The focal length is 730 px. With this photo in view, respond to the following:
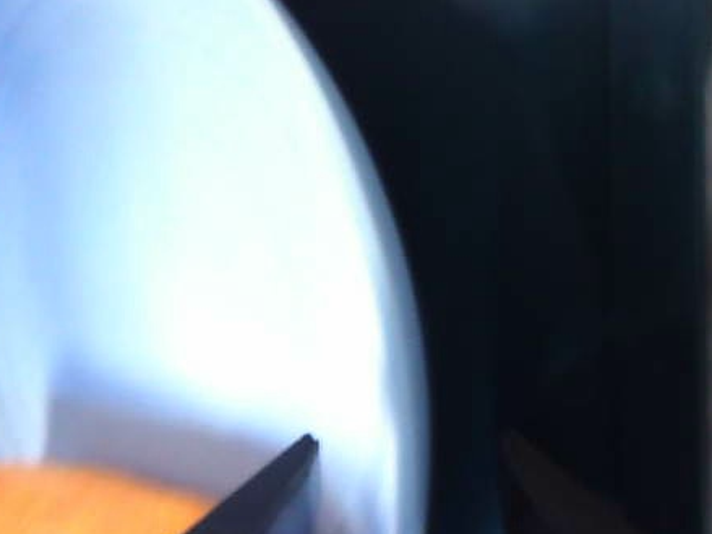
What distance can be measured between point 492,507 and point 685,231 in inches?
2.52

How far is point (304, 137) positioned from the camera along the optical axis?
0.141 m

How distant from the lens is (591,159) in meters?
0.114

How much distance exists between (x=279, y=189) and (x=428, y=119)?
0.105ft

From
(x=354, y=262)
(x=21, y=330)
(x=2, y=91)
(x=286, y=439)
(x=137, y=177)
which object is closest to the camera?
(x=354, y=262)

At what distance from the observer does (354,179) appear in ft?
0.382

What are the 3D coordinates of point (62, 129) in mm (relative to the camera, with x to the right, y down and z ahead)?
(-74, -35, 191)

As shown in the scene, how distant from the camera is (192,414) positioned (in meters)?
0.178

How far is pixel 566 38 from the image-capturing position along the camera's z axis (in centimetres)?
11.3

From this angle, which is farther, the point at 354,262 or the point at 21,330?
the point at 21,330

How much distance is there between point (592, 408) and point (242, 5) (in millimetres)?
97

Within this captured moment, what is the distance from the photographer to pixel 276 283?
14.9 centimetres

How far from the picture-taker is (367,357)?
13.5 cm

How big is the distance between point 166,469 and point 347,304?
81 millimetres

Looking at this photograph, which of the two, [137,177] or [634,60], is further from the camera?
[137,177]

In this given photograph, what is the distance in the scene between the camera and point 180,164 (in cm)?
16.3

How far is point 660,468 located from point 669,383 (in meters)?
0.014

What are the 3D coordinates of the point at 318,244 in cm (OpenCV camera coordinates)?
(-0.7, -0.4, 13.8)

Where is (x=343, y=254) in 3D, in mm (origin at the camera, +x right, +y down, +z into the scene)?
(-2, -2, 134)

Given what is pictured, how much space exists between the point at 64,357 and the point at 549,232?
15.3 cm

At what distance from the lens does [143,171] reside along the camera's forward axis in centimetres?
17.3

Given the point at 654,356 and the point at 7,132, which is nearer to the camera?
the point at 654,356

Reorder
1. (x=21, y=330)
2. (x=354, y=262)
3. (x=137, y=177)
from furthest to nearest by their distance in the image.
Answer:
(x=21, y=330)
(x=137, y=177)
(x=354, y=262)
